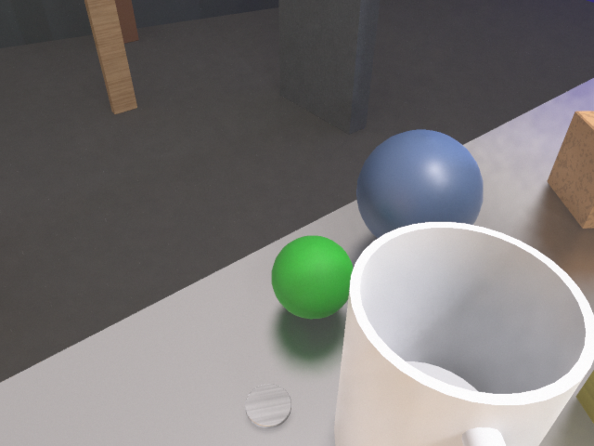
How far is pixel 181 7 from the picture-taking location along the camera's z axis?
10.119ft

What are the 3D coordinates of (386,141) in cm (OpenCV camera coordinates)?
(4.7, -4.3, 26.0)

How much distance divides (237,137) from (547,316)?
1.920 metres

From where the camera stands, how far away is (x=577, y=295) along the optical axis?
147mm

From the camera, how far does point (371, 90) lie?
7.791ft

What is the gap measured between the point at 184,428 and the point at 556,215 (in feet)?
0.822

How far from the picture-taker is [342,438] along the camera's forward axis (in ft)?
0.586

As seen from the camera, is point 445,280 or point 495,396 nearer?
point 495,396

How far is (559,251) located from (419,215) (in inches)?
4.06

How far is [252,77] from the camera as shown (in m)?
2.479

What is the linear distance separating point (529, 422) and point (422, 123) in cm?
211.4

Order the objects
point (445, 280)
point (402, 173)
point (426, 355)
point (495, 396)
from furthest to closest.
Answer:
1. point (402, 173)
2. point (426, 355)
3. point (445, 280)
4. point (495, 396)

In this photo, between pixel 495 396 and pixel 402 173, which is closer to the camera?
pixel 495 396

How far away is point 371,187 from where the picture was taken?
9.88 inches

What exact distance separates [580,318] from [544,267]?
21mm

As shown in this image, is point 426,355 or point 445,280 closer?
point 445,280

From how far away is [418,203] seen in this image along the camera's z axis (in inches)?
9.35

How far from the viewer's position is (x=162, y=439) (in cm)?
19.6

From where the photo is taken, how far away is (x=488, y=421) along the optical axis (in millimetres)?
124

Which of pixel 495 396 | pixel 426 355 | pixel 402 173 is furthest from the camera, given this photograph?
pixel 402 173

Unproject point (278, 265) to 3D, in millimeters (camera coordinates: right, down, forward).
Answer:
(-8, 19, 227)

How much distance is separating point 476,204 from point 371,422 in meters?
0.137

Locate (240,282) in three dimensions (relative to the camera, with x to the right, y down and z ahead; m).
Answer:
(-0.030, 0.031, 0.262)
